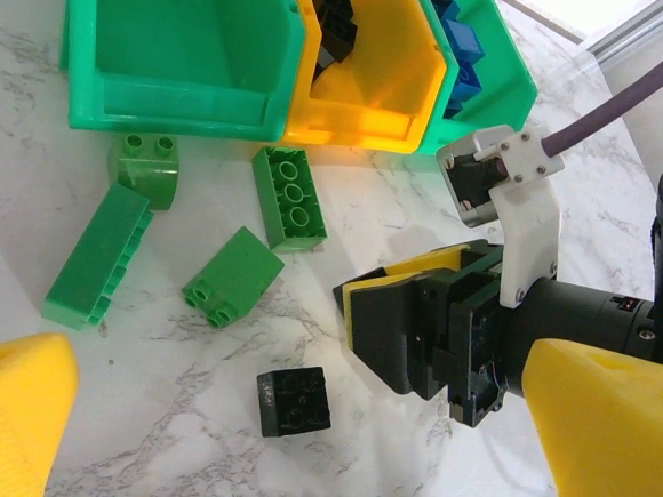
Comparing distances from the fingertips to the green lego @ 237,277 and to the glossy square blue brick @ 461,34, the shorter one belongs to the green lego.
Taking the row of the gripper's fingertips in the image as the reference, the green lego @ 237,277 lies above it.
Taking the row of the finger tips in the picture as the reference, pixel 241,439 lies below it.
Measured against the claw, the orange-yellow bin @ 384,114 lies right.
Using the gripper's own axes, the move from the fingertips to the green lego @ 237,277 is 33 mm left, 64 mm down and 114 mm forward.
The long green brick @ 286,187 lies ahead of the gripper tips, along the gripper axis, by 183 mm.
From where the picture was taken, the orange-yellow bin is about 316 mm away.
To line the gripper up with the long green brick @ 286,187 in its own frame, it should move 10 mm left and 46 mm down.
